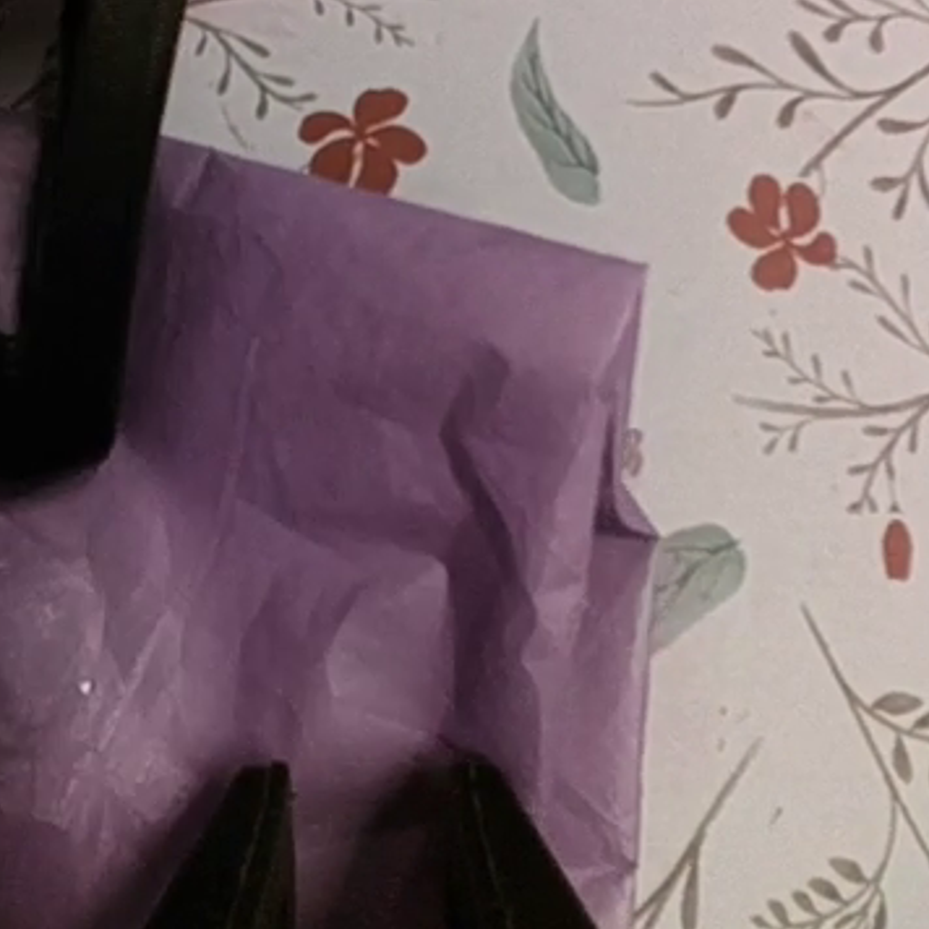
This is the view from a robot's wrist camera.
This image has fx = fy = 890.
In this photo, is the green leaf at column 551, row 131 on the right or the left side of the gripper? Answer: right
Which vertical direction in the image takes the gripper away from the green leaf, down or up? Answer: down
